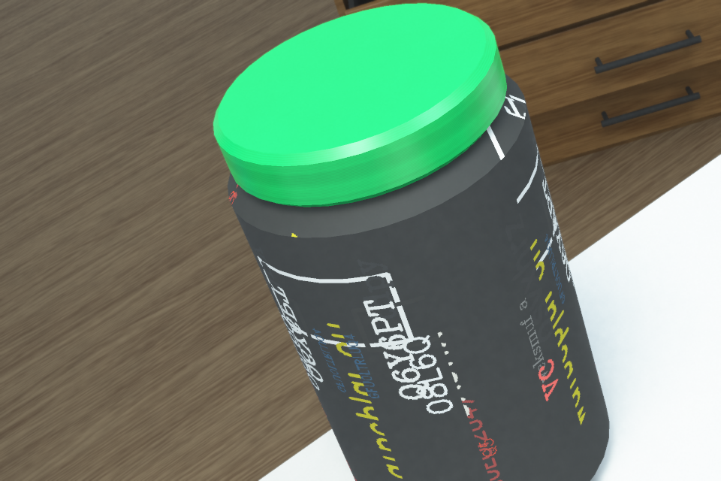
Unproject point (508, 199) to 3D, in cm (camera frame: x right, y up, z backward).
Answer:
(3.5, 1.0, -28.3)

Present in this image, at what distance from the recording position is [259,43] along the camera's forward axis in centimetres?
273.6

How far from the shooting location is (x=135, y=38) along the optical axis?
2.996 m

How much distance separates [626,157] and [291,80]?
1.692 m

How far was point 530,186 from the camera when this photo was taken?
29.1 centimetres

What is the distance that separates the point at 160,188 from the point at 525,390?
6.796 ft

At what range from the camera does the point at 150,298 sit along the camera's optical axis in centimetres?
202.5

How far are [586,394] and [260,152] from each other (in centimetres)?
11.9

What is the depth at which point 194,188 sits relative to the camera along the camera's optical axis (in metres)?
2.287

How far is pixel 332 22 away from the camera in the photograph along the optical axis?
31.9cm

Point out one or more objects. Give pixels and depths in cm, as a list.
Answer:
- jar [415, 249]: 27.5 cm

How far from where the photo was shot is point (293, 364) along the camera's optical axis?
5.792ft

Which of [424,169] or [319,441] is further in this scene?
[319,441]

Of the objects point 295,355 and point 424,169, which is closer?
point 424,169

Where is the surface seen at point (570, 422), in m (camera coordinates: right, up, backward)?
(0.056, -0.049, -0.323)

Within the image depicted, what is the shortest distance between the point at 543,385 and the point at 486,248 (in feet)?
0.160

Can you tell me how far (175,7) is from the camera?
3.082m

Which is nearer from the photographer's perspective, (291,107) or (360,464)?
(291,107)
